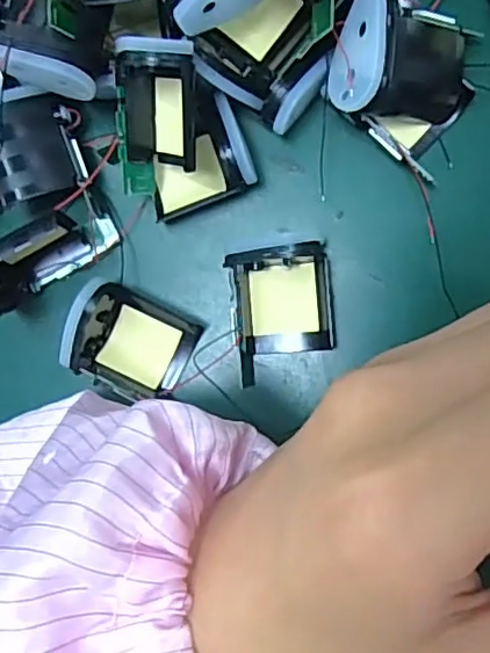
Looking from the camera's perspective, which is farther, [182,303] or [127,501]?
[182,303]

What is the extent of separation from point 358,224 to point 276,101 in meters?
0.06

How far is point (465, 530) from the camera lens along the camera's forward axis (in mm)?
106

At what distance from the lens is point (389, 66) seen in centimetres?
21.0

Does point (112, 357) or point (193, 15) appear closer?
point (193, 15)

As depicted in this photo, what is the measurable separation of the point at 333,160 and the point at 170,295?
0.08m

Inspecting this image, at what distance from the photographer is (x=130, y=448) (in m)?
0.16

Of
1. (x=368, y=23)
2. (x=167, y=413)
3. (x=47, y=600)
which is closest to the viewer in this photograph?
(x=47, y=600)

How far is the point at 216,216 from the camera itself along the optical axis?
259 mm

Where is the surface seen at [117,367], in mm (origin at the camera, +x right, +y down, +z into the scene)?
(-47, 15, 254)

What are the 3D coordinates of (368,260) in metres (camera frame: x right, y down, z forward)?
(0.047, -0.025, 0.256)

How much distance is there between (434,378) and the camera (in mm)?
123

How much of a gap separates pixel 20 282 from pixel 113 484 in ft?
0.42

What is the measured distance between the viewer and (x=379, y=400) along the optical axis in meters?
0.12

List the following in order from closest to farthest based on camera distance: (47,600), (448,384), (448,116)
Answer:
1. (448,384)
2. (47,600)
3. (448,116)

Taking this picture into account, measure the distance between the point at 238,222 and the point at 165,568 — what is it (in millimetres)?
142

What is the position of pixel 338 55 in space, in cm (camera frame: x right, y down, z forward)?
(3.1, -9.0, 21.9)

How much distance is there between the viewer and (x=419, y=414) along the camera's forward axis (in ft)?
0.39

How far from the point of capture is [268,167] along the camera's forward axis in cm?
25.5

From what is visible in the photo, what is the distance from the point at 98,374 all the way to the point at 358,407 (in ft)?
0.48

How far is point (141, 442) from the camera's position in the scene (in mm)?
162

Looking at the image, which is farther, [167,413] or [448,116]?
[448,116]
